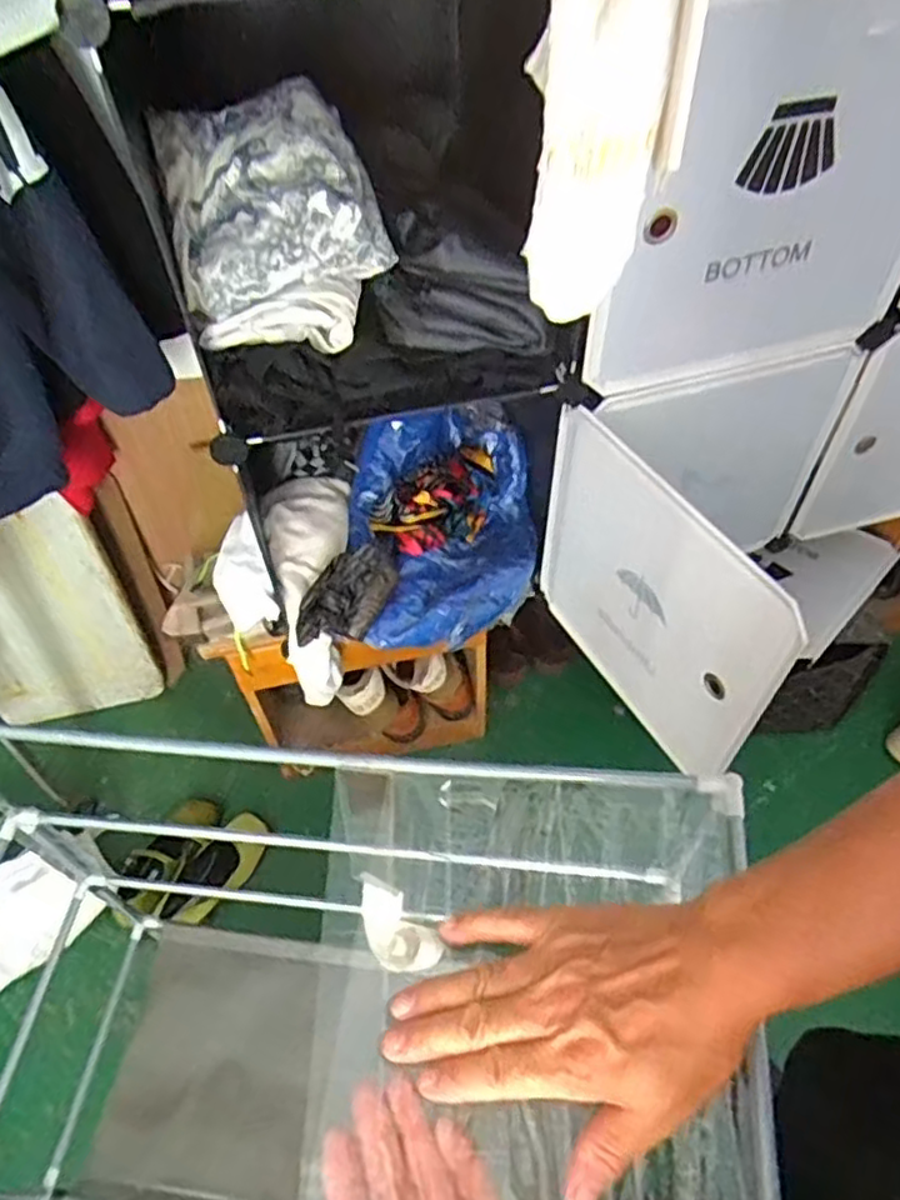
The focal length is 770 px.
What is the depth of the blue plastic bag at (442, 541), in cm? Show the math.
Edges: (452, 407), (452, 650)
Physical size ≈ 32.9 cm
Apparent size = 650 − 407 = 243 px
Depth = focal length × physical size / apparent size = 770 × 32.9 / 243 = 104.3 cm
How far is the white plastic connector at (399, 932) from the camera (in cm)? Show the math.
Edges: (362, 883), (439, 963)
Physical size ≈ 11.4 cm
Apparent size = √((439 − 362)² + (963 − 883)²) = 111 px
Depth = focal length × physical size / apparent size = 770 × 11.4 / 111 = 79.1 cm
